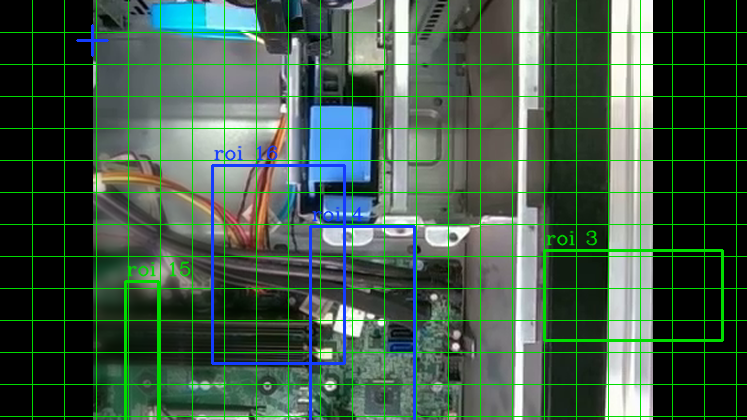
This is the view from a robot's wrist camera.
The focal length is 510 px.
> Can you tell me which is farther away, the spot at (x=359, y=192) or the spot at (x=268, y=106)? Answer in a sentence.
The spot at (x=268, y=106) is the more distant one.
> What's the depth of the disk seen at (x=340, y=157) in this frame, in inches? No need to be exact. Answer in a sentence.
It's 7 in away.
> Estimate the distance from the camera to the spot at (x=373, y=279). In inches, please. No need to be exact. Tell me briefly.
Approximately 10 in.
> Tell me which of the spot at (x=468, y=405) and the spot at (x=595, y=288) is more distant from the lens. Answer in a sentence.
I think the spot at (x=468, y=405).
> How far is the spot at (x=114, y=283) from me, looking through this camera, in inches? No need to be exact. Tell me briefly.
12 in from the camera.
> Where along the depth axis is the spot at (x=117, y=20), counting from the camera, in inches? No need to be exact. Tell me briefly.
Depth: 12 in.
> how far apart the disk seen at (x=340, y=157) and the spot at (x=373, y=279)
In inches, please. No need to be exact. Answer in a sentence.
My estimate is 4 in.
